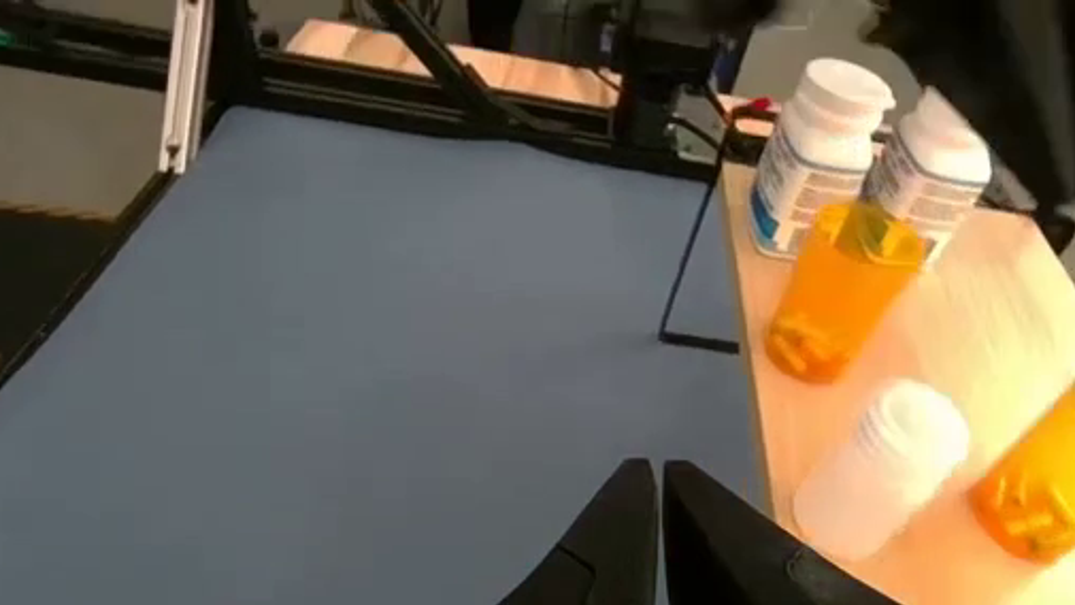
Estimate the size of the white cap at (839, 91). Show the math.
Actual size ≈ 3.6 cm
Endpoints: (805, 74), (881, 112)
Size in pixels = sqrt((881 - 805)^2 + (112 - 74)^2) = 85 px
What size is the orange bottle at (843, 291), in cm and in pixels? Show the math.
Actual size ≈ 7.2 cm
Endpoints: (801, 378), (883, 213)
Size in pixels = sqrt((883 - 801)^2 + (378 - 213)^2) = 184 px
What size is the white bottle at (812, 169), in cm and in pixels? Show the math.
Actual size ≈ 8.8 cm
Endpoints: (776, 255), (856, 67)
Size in pixels = sqrt((856 - 776)^2 + (255 - 67)^2) = 204 px
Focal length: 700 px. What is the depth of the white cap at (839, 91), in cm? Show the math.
Depth = focal length * actual size / size in pixels = 700 * 3.6 / 85 = 29.6 cm
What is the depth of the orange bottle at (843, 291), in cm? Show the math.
Depth = focal length * actual size / size in pixels = 700 * 7.2 / 184 = 27.4 cm
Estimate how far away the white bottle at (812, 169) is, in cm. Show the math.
Depth = focal length * actual size / size in pixels = 700 * 8.8 / 204 = 30.2 cm
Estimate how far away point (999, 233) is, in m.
0.397
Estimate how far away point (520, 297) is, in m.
0.504
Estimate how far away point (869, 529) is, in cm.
21.8
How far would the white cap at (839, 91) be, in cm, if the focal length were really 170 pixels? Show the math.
Depth = focal length * actual size / size in pixels = 170 * 3.6 / 85 = 7.2 cm
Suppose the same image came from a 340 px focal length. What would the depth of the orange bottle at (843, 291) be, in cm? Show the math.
Depth = focal length * actual size / size in pixels = 340 * 7.2 / 184 = 13.3 cm
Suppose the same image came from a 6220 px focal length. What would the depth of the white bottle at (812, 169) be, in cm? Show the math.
Depth = focal length * actual size / size in pixels = 6220 * 8.8 / 204 = 268.3 cm
